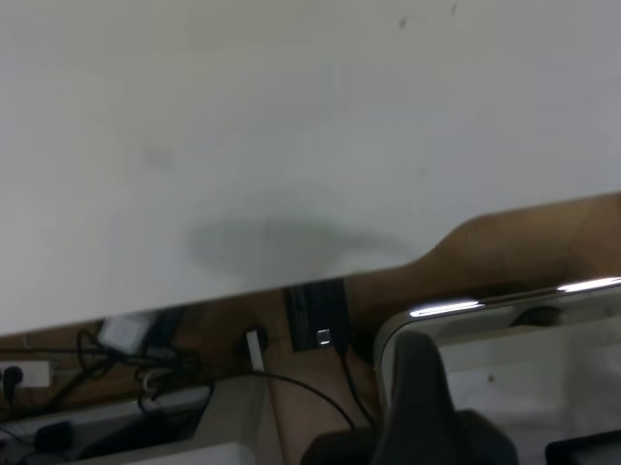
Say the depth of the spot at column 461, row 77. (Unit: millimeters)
About 384 millimeters
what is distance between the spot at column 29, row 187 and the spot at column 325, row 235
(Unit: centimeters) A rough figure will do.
About 19 centimeters
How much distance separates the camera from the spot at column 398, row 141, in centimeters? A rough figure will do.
About 39 centimeters
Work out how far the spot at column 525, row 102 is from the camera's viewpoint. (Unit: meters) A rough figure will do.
About 0.39 meters
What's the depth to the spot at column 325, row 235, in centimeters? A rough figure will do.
About 39 centimeters
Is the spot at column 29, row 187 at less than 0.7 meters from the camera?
Yes
